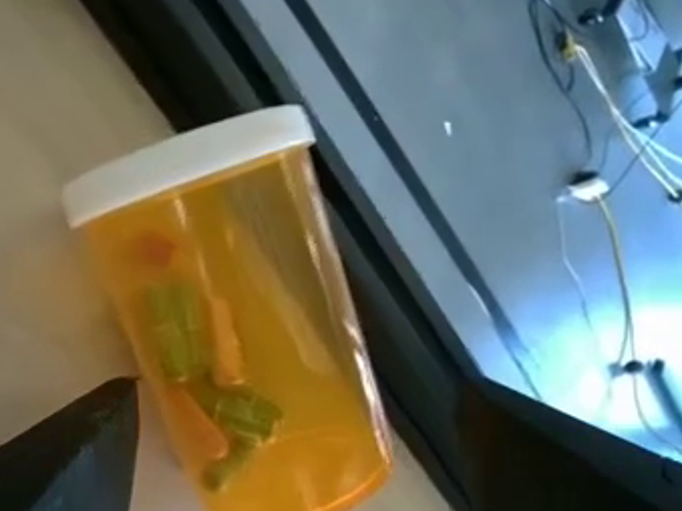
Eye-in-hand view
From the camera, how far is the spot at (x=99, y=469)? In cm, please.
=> About 7.8 centimeters.
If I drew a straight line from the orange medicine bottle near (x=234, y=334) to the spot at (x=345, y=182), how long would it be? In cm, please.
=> About 6.2 centimeters.
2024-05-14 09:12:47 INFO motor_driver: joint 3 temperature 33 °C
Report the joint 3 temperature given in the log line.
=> 33 °C
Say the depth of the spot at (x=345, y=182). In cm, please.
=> About 16.0 centimeters.
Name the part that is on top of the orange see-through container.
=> A white cap
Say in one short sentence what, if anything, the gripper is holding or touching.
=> The gripper appears to be holding an orange see-through bottle with a white cap.
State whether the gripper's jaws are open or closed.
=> Open, with a gap between them
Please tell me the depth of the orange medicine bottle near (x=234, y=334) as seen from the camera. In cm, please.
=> About 11.0 centimeters.
